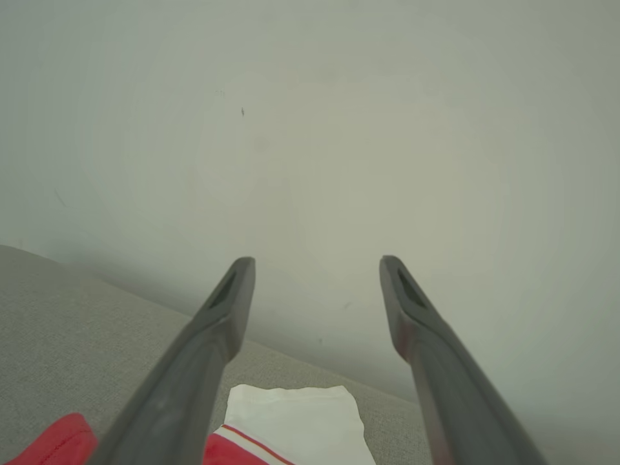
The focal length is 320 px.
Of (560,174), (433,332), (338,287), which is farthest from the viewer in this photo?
(338,287)

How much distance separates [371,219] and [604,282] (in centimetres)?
27.4

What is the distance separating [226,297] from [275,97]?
0.933ft

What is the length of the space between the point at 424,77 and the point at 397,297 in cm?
27.2

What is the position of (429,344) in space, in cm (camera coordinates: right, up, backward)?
(2.8, -2.6, -7.2)

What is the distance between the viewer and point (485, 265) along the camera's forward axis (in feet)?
1.172

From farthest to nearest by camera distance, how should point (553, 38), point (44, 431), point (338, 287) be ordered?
point (338, 287) → point (553, 38) → point (44, 431)

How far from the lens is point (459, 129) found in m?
0.300

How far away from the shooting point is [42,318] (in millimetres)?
316

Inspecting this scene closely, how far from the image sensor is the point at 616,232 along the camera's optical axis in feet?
0.995

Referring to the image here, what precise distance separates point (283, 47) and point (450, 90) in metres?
0.164

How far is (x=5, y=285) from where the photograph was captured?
1.119 ft

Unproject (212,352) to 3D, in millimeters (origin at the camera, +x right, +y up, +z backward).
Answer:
(-22, -28, -74)

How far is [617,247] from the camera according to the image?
309 mm

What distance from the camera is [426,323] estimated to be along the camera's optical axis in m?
0.077

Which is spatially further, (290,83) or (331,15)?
(290,83)

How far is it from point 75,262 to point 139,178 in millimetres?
211

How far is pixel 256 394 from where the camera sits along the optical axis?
0.300 metres

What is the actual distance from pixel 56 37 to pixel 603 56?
545mm

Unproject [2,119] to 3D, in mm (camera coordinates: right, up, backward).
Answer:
(-398, 146, -411)

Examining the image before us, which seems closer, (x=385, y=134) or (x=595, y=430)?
(x=385, y=134)

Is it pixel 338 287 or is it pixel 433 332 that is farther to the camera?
pixel 338 287

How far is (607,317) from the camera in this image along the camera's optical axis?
347 mm
